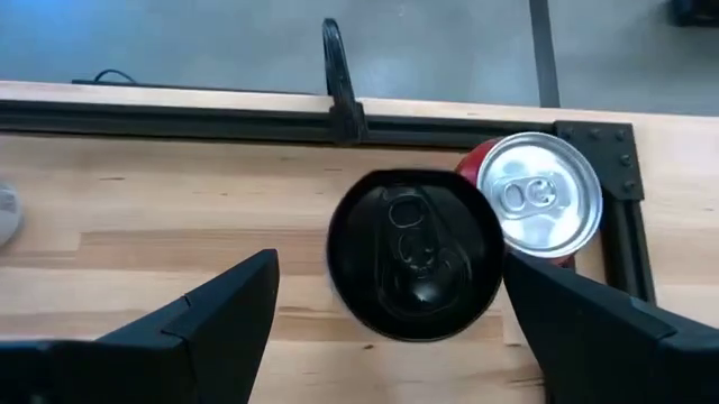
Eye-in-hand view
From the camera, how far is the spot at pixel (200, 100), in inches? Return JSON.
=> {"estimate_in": 10.9}
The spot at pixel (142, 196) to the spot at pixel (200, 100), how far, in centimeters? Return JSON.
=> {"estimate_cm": 8.3}
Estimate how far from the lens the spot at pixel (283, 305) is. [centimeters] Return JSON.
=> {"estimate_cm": 25.2}
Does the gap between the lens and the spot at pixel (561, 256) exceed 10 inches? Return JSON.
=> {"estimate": false}
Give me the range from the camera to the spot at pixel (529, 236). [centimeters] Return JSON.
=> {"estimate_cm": 14.9}
